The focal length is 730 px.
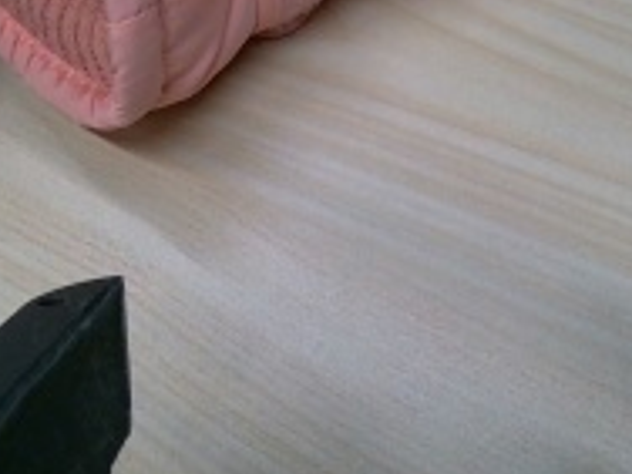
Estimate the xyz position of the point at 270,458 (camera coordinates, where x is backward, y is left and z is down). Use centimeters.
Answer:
(-12.1, 0.8, 3.7)

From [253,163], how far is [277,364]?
0.047 m

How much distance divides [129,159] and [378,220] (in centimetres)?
5.6

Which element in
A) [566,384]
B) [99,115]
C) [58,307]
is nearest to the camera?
[58,307]

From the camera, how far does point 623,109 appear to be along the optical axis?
0.157 metres

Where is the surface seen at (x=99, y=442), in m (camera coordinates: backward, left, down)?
(-0.085, 0.025, 0.024)

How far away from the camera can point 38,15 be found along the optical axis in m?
0.160

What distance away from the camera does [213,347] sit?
0.134 meters

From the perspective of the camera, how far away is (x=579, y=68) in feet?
0.539

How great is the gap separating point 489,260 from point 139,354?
0.068m

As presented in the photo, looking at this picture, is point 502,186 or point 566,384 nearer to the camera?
point 566,384

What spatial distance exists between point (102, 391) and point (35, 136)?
0.096 metres

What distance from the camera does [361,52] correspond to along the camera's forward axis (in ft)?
0.564

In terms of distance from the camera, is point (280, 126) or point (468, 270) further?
point (280, 126)

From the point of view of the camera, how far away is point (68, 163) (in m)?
0.160

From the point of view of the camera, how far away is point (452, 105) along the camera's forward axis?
0.528 ft

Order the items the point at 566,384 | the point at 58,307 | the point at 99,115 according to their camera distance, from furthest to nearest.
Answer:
the point at 99,115
the point at 566,384
the point at 58,307

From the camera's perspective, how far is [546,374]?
0.411 ft

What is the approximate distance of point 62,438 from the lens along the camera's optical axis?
0.076 m

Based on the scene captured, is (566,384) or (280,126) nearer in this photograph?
(566,384)

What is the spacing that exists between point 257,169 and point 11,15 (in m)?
0.068

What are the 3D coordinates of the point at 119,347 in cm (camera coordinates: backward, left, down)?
(-9.2, 2.5, 1.4)

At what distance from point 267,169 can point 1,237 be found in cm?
5.6
